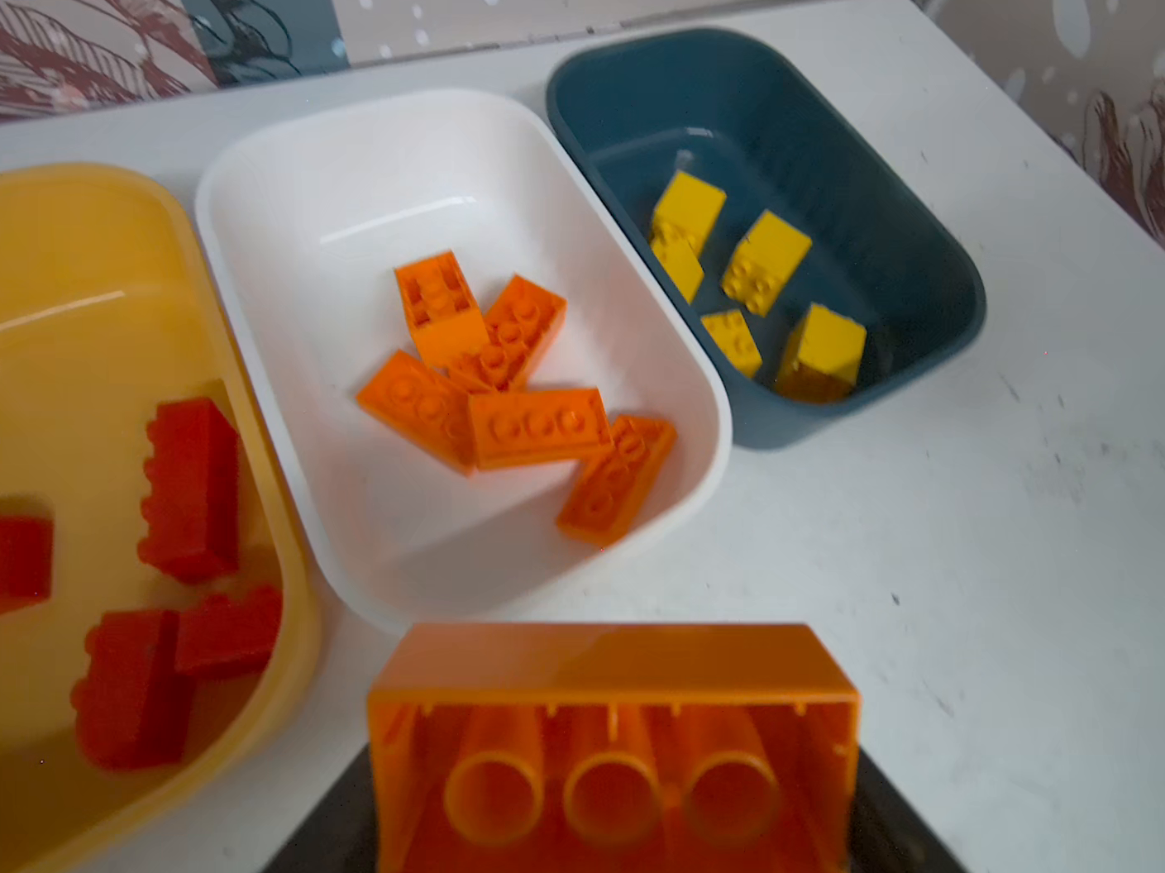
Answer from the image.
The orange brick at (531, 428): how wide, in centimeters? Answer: Somewhere near 3.3 cm.
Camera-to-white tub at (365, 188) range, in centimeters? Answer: Close to 30.1 cm.
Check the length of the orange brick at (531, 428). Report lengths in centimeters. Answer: Best guess, 6.3 cm.
